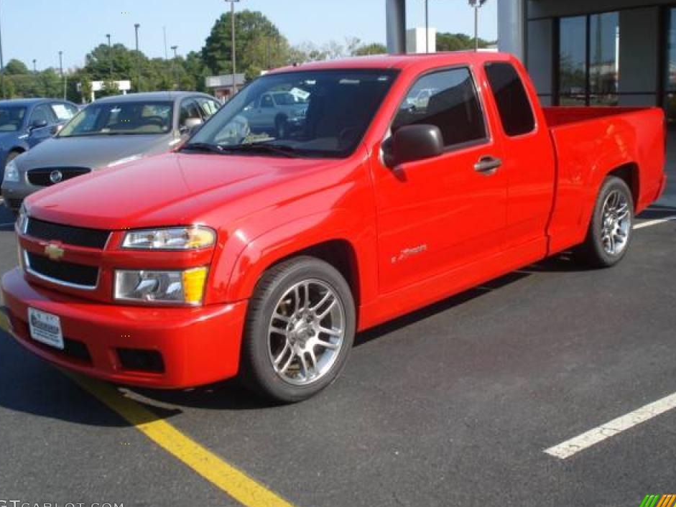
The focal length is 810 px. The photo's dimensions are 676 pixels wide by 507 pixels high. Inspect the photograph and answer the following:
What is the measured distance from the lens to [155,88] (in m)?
76.3

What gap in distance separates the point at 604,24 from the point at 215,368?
20.5m

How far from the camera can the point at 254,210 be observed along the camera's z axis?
3.95 meters

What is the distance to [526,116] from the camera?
5.69 metres

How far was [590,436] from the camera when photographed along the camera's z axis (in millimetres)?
3729

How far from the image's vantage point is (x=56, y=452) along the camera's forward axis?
377 cm

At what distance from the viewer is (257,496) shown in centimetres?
331

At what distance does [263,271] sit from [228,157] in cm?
116

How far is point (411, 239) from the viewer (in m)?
4.71

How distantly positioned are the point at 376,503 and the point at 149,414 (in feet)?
4.91

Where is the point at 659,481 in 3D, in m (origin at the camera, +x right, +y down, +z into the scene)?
(1.32, 0.94, 3.31)

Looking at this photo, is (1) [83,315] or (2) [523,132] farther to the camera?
(2) [523,132]

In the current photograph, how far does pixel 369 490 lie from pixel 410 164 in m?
2.04

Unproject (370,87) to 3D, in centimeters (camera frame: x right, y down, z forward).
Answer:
(20, -101, 493)

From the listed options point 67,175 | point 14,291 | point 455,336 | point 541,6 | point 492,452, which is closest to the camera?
point 492,452

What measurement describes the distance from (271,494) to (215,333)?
82cm

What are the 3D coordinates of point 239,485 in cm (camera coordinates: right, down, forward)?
(-41, 98, 340)

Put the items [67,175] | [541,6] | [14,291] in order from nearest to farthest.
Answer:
[14,291], [67,175], [541,6]

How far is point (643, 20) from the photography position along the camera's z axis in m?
20.4

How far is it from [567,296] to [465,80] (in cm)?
185

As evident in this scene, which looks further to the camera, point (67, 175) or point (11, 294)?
point (67, 175)

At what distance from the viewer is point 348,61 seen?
537cm

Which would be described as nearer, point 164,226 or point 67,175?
point 164,226
